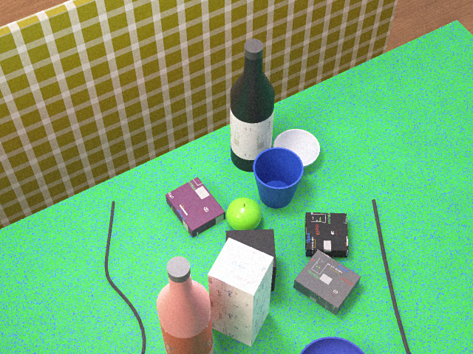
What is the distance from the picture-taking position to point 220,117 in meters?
1.818

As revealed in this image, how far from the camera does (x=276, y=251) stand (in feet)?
4.388

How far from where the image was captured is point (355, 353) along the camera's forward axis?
1.217m

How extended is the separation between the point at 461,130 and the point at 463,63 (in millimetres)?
176

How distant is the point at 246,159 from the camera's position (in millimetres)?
1396

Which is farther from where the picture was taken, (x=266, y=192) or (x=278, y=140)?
(x=278, y=140)

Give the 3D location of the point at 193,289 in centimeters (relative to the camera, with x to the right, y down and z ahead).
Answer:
(-5.9, 15.3, 103.9)

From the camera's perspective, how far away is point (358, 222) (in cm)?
137.0

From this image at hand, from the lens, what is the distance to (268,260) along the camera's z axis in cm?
110.4

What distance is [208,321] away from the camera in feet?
3.620

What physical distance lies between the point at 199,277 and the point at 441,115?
585 millimetres

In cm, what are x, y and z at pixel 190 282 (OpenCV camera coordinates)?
(-6.1, 14.1, 101.4)

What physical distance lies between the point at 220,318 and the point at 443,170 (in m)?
0.526

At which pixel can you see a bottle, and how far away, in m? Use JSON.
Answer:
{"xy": [185, 312], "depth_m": 1.045}

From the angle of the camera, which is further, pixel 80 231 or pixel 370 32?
pixel 370 32

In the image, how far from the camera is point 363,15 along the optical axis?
1.806m

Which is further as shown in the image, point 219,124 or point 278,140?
point 219,124

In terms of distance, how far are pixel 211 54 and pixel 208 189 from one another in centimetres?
37.3
